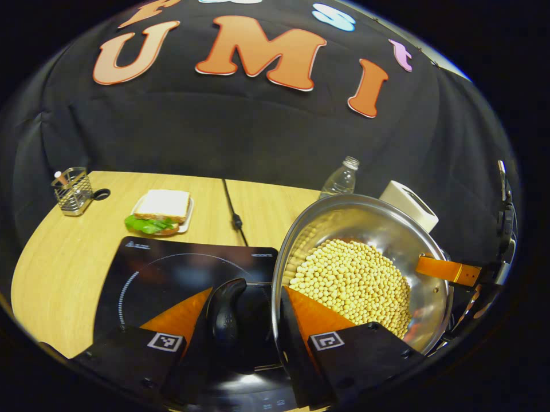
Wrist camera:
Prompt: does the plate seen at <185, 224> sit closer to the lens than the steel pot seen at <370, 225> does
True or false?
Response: False

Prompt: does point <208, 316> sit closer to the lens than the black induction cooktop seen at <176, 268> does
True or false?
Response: True

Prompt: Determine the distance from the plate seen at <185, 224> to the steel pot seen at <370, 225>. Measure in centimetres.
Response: I get 32.8 centimetres.

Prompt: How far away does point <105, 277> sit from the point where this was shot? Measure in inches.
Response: That's 6.5 inches.

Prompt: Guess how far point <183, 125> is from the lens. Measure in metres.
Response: 0.409 metres from the camera.

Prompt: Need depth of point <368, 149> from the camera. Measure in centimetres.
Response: About 57.7 centimetres.

